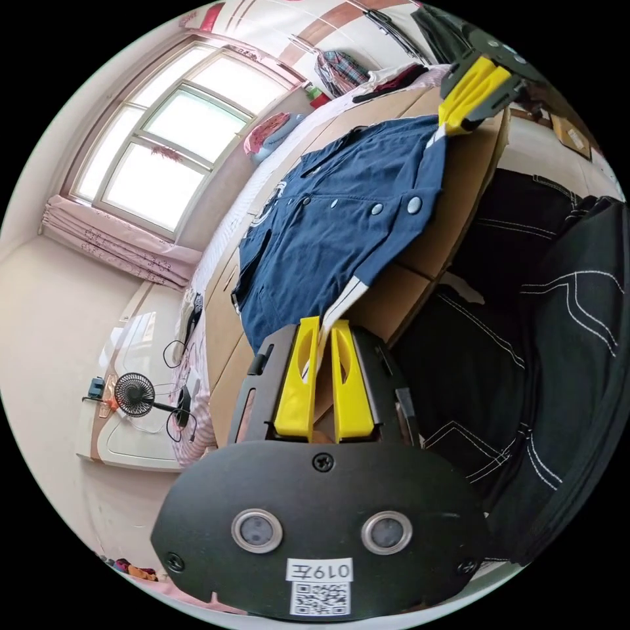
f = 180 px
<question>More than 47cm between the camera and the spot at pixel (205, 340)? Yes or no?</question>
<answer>yes</answer>
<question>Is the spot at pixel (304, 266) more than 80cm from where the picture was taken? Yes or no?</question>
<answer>no</answer>
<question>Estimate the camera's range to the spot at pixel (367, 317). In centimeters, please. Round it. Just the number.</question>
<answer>25</answer>
